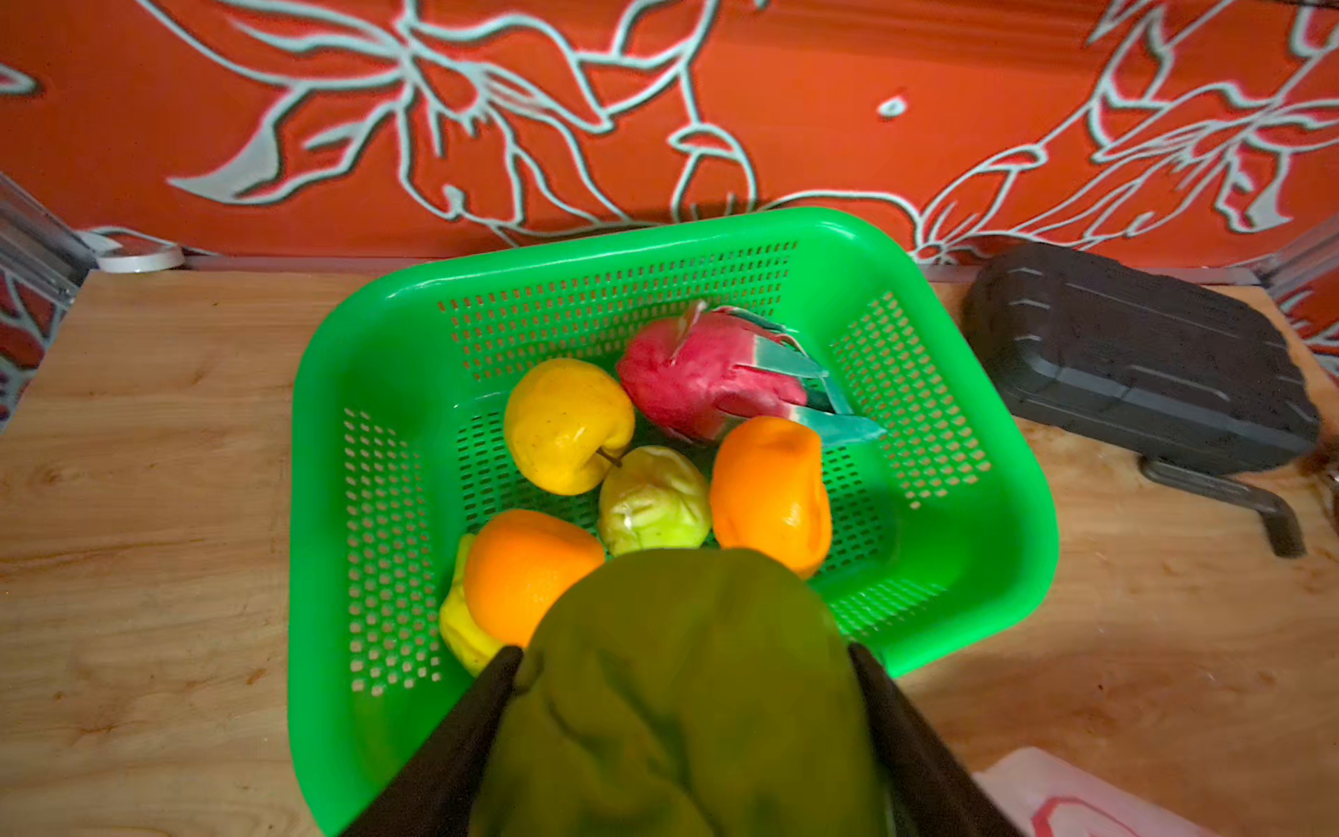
Moving the green basket seen at (936, 570) over to the yellow fruit seen at (569, 416) requires a horizontal shift in the frame to the left.
In the frame, the dragon fruit seen at (718, 367) relative to the green basket seen at (936, 570) is on the left.
Looking at the image, the green basket seen at (936, 570) is positioned relative to the dragon fruit seen at (718, 367) in this vertical direction: down.
To reach the green basket seen at (936, 570), the green fruit seen at (653, 492) would have to move horizontally in the image, toward the right.
The way the yellow fruit seen at (569, 416) must go, vertically in the frame, to land at the green basket seen at (936, 570) is down.
